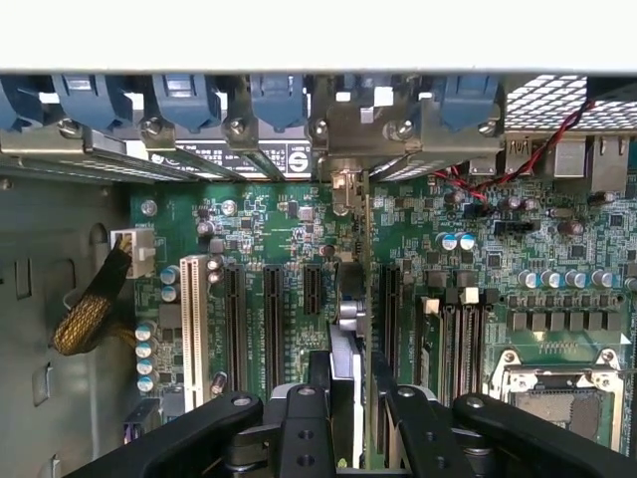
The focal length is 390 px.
[request] Is the gpu near (347,320) further away from the camera than the green motherboard near (248,234)?
A: No B: Yes
[reply] A
[request] Is the spot at (433,109) further away from the camera than the spot at (81,433)?
A: Yes B: No
[reply] B
[request] Is the spot at (188,237) further away from the camera than the spot at (493,431)?
A: No B: Yes
[reply] B
